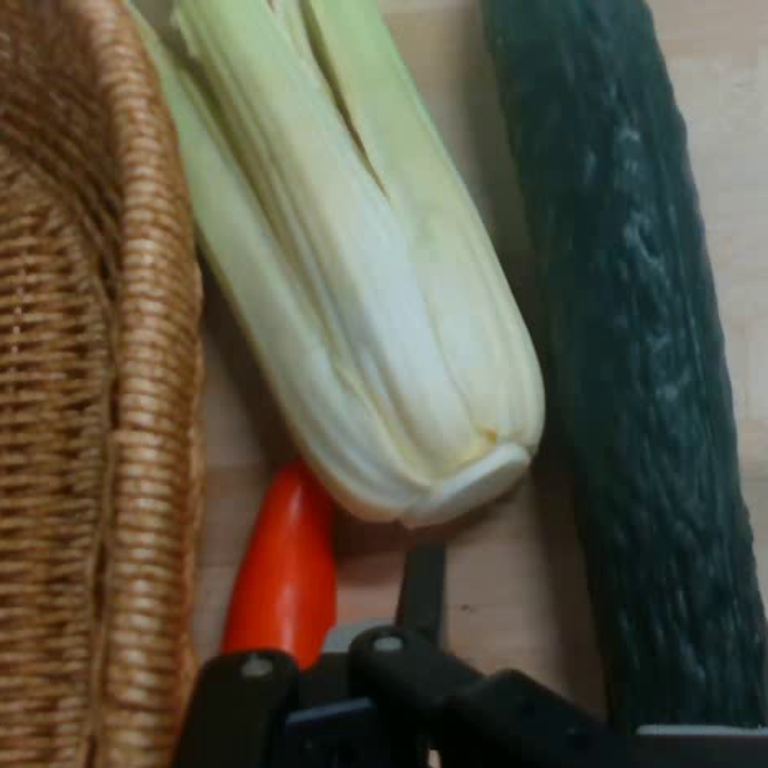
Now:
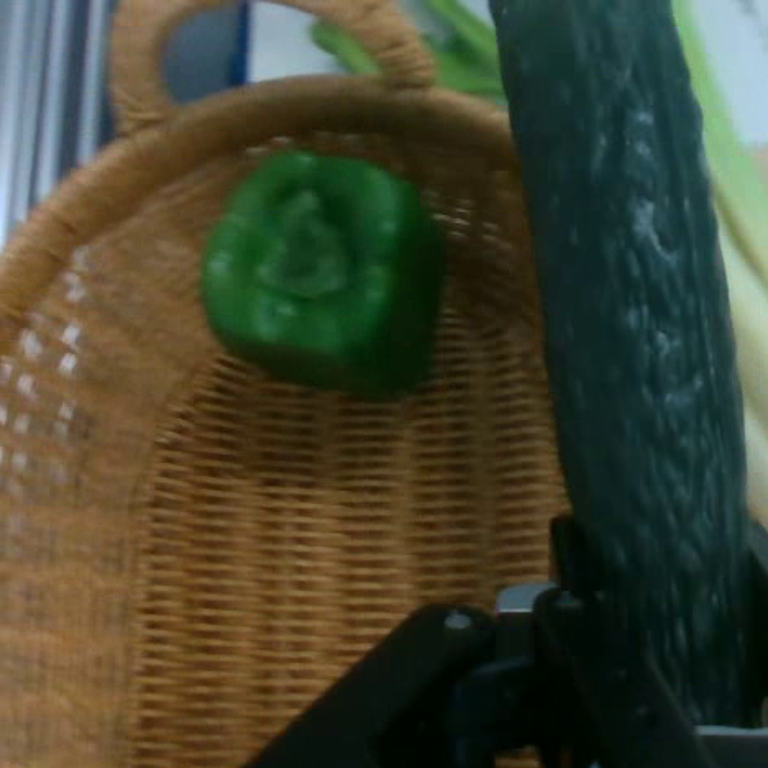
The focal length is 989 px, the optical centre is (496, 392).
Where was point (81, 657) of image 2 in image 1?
out of view
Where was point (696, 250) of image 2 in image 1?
moved
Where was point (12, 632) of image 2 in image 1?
out of view
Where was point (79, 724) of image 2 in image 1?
out of view
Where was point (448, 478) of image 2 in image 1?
out of view
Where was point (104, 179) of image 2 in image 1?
out of view
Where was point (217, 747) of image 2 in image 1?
out of view
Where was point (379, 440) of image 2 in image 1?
out of view
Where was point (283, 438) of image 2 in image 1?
out of view
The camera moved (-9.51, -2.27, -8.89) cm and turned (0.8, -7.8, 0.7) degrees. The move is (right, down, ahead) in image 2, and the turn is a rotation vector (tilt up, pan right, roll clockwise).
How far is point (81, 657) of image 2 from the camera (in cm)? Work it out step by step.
In image 1: out of view, so can't triangulate
Depth ~ 36.1 cm
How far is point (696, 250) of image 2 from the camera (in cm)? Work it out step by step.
In image 1: it moved, so can't triangulate
Depth ~ 15.3 cm
